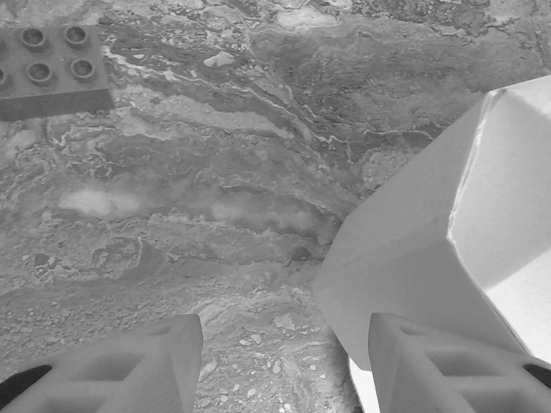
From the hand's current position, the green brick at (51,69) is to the left.
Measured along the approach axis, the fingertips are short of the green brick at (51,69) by 8.0 cm.
